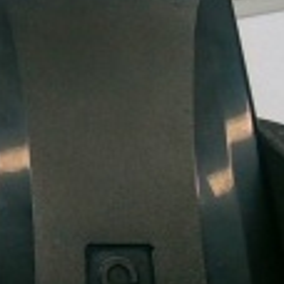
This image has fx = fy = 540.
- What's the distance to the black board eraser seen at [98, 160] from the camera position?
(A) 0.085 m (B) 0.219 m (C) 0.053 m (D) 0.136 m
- A
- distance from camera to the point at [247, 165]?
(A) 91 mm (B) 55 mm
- A
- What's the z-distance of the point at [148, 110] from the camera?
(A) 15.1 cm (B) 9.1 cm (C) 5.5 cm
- B
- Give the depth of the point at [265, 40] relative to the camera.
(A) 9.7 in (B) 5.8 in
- A
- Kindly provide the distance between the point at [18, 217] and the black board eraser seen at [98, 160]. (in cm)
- 1.6 cm
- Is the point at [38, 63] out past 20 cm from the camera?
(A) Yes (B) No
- B
